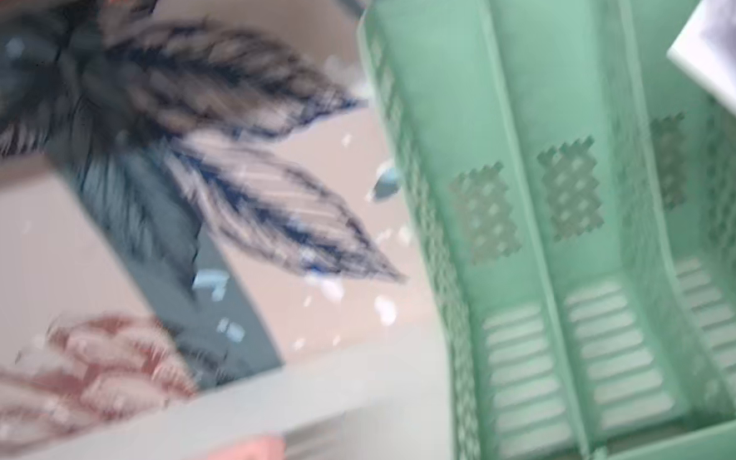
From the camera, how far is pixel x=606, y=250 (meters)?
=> Depth: 0.496 m.
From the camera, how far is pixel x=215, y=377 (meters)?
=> Depth: 0.627 m.
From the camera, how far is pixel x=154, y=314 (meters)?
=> Depth: 0.608 m.
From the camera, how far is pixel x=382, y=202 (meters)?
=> Depth: 0.557 m.
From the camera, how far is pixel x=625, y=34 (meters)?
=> Depth: 0.344 m.
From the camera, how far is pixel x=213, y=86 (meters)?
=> Depth: 0.522 m.
